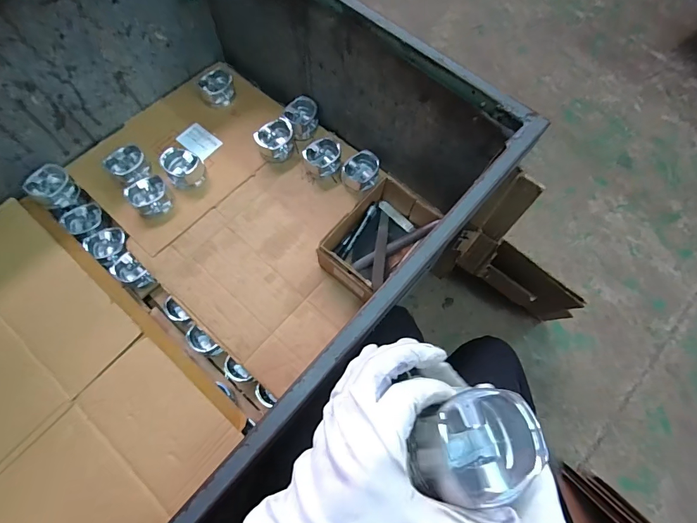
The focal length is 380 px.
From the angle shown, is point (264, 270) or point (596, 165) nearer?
point (264, 270)

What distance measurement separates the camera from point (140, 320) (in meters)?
0.693

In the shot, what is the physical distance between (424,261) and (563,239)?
979 millimetres

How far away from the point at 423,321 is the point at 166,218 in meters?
0.703

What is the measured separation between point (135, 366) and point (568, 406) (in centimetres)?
100.9

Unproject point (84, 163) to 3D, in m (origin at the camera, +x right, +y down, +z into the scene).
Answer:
(-0.534, -0.199, 0.775)

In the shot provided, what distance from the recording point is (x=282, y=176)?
810mm

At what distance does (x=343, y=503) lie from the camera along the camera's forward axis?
0.206 metres

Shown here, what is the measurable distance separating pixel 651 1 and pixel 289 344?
1.963 meters

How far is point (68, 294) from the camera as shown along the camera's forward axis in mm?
712

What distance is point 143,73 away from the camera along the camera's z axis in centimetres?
81.4

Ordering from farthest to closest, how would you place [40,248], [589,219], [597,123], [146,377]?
1. [597,123]
2. [589,219]
3. [40,248]
4. [146,377]

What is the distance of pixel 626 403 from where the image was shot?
102.0cm

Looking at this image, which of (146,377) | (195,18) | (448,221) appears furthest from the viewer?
(195,18)

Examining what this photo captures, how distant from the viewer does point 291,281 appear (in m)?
0.734

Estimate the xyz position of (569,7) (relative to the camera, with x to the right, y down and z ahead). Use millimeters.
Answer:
(911, -1046, 1584)

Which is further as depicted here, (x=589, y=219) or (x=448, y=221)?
(x=589, y=219)

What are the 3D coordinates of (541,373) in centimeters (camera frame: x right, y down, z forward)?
(51.5, 30.0, 102.4)

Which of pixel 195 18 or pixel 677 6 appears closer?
pixel 195 18

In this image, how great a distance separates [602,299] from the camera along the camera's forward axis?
3.650 ft

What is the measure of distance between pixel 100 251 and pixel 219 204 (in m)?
0.252

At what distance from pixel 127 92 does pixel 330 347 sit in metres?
0.766

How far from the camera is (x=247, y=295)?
0.726 m
